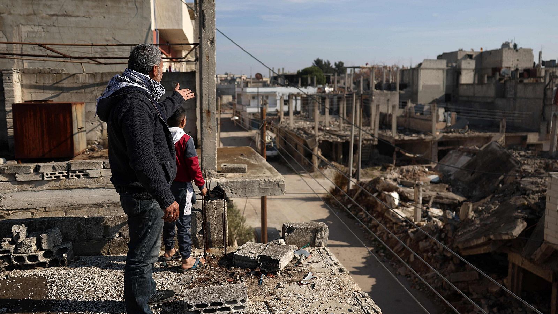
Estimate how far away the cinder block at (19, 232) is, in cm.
437.5
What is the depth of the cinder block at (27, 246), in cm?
425.0
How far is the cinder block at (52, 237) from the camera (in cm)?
435.2
